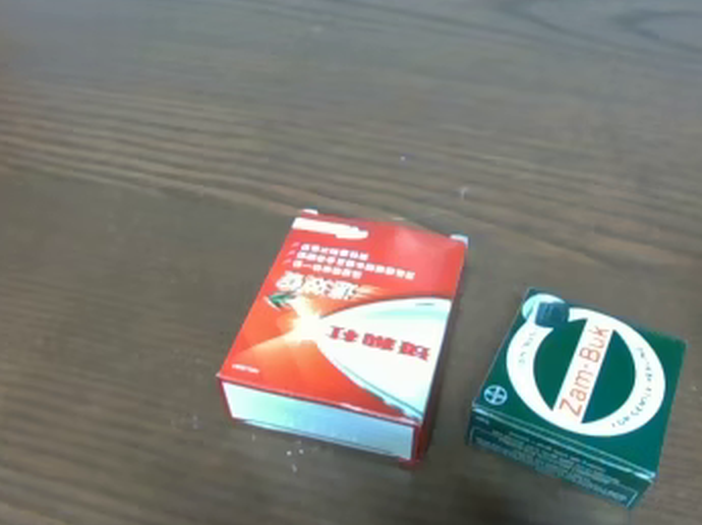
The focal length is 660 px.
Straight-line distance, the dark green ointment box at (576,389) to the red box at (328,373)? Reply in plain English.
Measured in 3D, the distance from the dark green ointment box at (576,389) to the red box at (328,373) is 0.085 m.
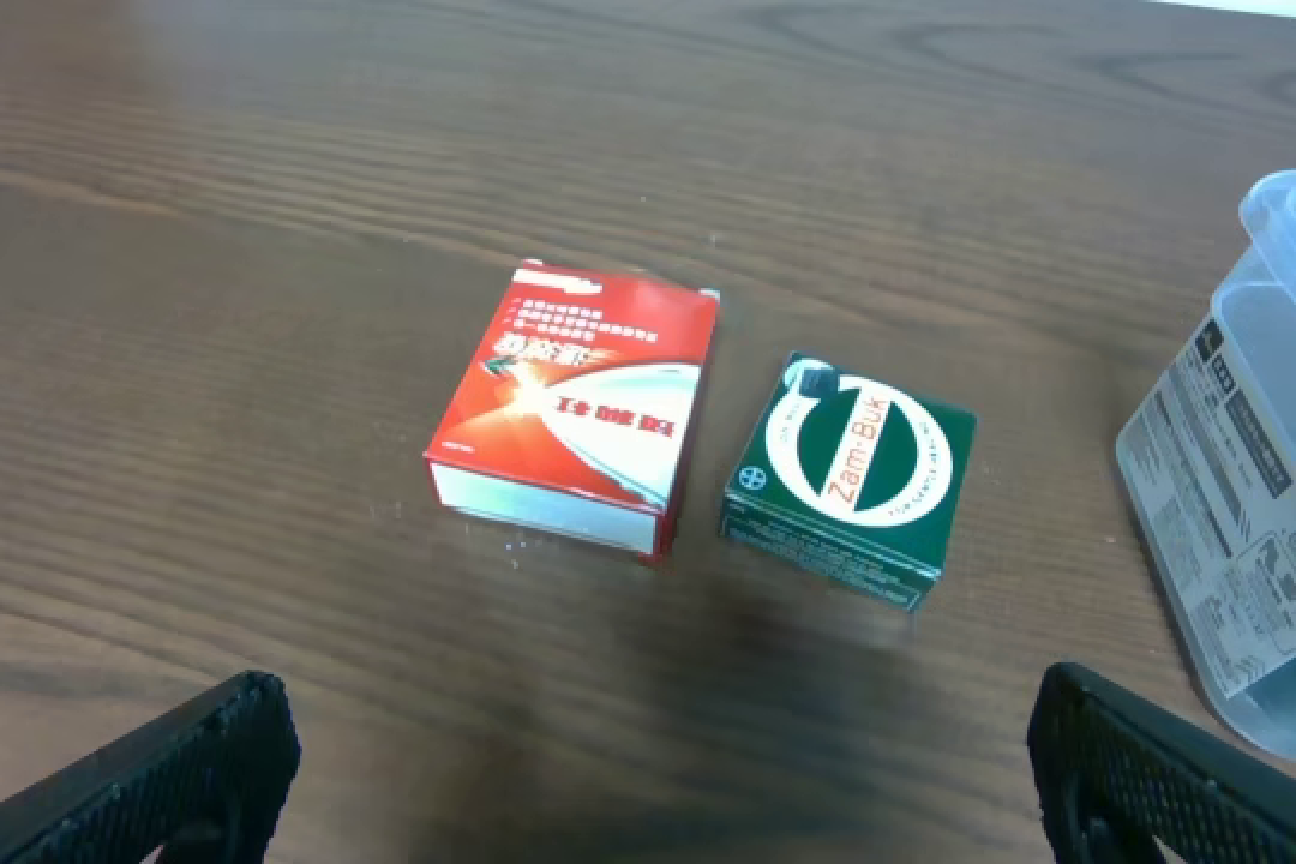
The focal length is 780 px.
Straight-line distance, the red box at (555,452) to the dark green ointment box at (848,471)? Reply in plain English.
Measured in 3D, the distance from the red box at (555,452) to the dark green ointment box at (848,471) is 0.085 m.
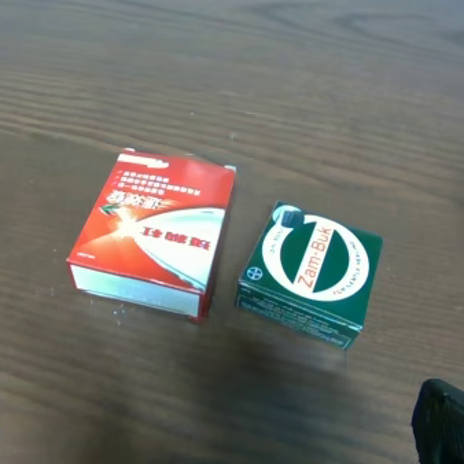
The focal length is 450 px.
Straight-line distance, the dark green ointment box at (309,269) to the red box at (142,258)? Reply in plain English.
Measured in 3D, the distance from the dark green ointment box at (309,269) to the red box at (142,258) is 0.085 m.
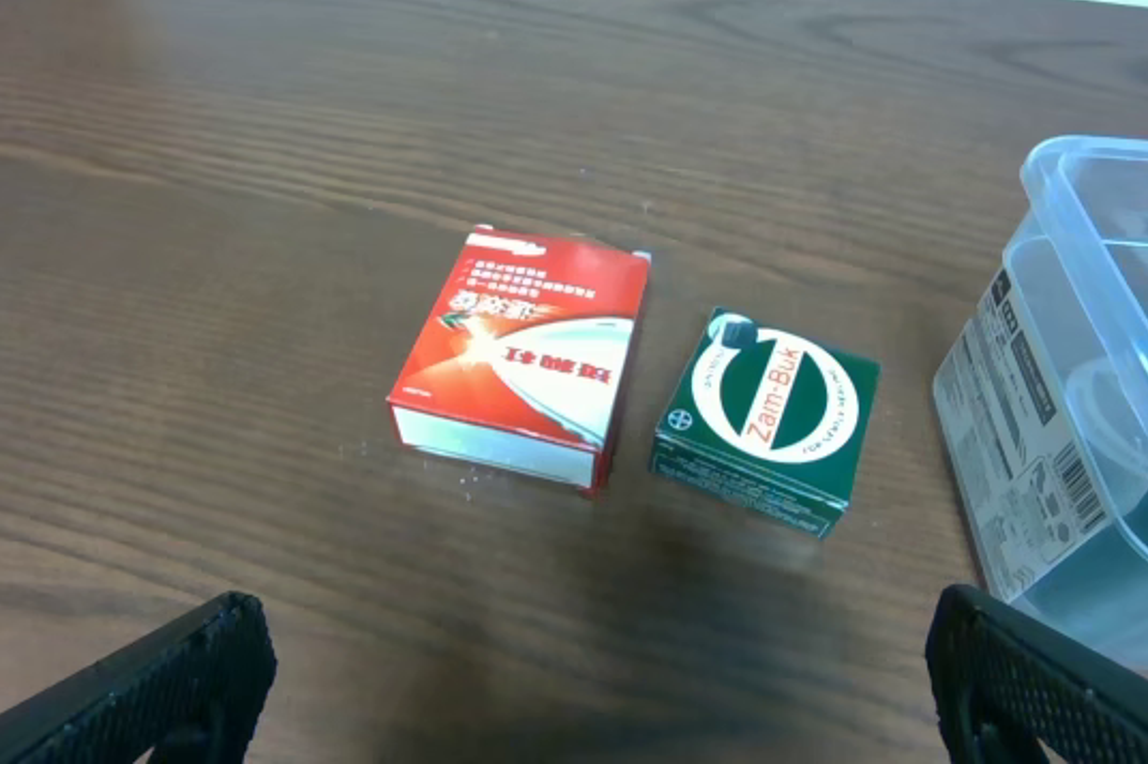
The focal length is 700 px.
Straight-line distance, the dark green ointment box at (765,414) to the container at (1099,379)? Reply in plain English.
Measured in 3D, the distance from the dark green ointment box at (765,414) to the container at (1099,379) is 0.090 m.
